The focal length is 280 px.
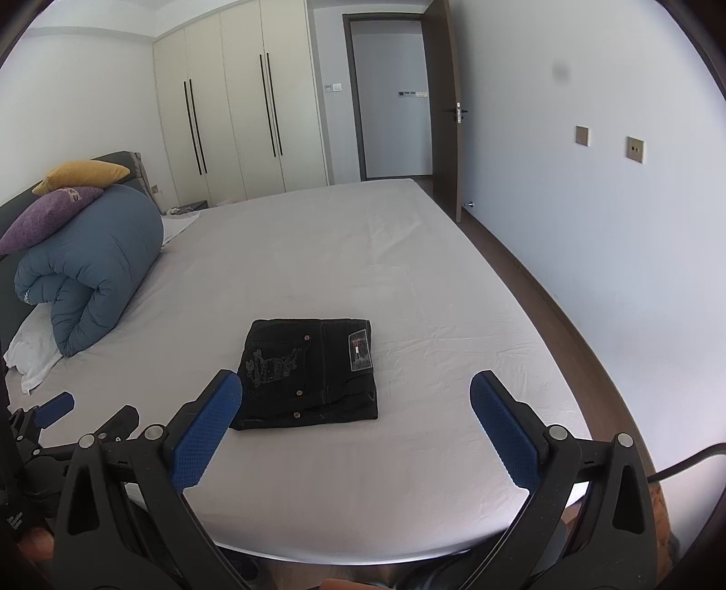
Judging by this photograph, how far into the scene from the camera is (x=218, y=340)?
0.816m

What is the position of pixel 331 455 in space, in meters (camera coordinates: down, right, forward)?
(0.304, -0.047, 0.493)

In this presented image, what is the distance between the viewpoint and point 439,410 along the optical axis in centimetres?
54.8

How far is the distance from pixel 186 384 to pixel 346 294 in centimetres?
58.3

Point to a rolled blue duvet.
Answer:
(86, 268)

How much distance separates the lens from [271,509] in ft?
1.294

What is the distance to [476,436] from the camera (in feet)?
1.570

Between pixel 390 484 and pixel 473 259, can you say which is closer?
pixel 390 484

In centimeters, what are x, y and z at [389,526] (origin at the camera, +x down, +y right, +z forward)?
(38.1, 5.6, 36.1)

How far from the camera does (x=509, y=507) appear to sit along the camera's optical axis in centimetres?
34.3

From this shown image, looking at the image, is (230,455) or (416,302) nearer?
(230,455)

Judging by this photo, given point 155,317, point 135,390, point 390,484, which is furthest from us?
point 155,317

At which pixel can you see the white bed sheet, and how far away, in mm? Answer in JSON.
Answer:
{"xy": [363, 272], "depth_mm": 1046}

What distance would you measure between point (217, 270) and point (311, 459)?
1.026m

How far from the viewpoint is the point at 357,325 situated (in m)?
0.776

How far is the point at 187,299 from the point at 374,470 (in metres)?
1.002

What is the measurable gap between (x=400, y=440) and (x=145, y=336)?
38.86 inches

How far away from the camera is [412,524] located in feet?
1.176

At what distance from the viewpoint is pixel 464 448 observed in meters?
0.463
